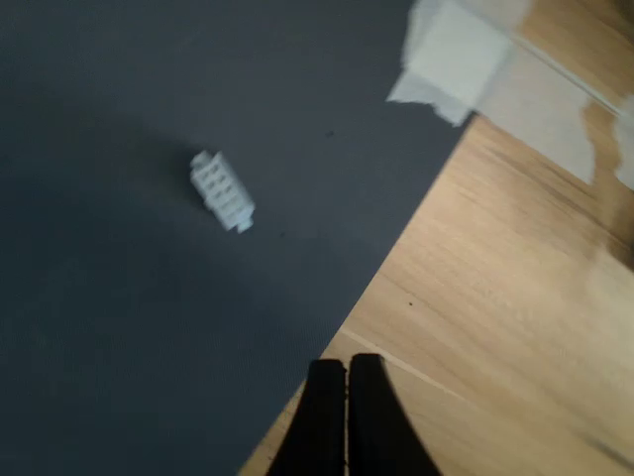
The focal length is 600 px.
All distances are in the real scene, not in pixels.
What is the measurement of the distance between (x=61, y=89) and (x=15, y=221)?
5.1 centimetres

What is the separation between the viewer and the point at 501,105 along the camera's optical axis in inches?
9.41

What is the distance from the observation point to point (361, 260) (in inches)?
9.58

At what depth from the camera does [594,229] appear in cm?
25.6

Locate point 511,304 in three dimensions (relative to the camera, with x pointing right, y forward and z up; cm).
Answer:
(8.3, 25.8, -2.9)

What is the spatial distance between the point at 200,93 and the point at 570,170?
0.151 metres

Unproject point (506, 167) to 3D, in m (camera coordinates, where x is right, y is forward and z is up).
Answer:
(0.077, 0.245, 0.029)

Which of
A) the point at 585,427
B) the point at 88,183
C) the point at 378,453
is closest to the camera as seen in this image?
the point at 378,453

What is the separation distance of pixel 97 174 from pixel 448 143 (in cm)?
13.4

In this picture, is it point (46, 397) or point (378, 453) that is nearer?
point (378, 453)

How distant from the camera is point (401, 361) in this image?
256 mm

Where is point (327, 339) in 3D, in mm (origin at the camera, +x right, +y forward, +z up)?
(4, 248, -42)

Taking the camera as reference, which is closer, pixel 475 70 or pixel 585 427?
pixel 475 70

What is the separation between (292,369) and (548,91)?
0.497 ft

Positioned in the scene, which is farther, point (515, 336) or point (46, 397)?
point (515, 336)

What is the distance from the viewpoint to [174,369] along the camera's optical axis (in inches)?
9.49

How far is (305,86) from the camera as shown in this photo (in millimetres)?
227

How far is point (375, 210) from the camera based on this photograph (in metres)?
0.240

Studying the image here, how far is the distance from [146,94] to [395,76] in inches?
3.67

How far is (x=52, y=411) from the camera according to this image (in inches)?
9.34

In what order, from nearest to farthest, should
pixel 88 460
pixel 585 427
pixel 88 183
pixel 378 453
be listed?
pixel 378 453 → pixel 88 183 → pixel 88 460 → pixel 585 427

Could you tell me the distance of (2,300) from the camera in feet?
0.742

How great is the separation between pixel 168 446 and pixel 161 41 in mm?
158
